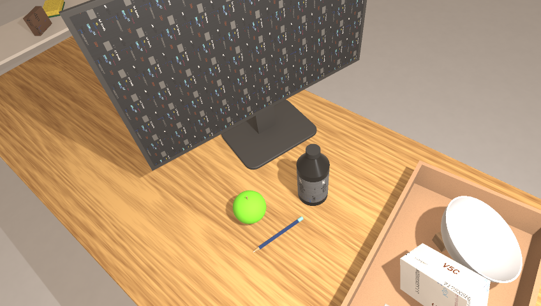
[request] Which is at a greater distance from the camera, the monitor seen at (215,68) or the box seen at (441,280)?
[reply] The monitor.
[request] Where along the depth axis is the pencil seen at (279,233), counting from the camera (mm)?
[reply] Around 769 millimetres.
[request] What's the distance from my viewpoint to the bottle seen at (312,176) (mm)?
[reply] Around 724 millimetres.
